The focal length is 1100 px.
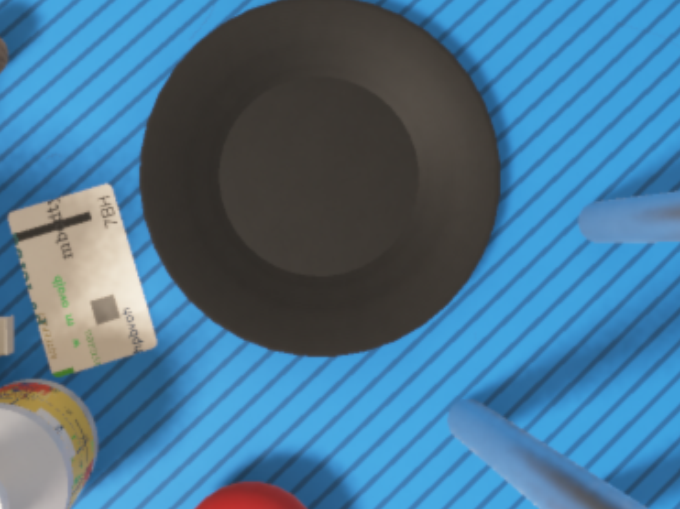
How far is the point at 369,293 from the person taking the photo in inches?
21.91

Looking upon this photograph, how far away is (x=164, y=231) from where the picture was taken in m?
0.540

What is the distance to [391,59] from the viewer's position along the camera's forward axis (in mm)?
555

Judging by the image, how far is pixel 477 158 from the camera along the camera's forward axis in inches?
21.89

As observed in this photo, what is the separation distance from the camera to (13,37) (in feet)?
1.799

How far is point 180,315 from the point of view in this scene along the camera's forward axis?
558mm

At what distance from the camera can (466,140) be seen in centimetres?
55.7

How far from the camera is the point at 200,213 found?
0.549m

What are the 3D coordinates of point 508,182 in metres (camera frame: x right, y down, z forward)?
(0.087, -0.038, 0.573)

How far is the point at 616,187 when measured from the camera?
1.899 ft
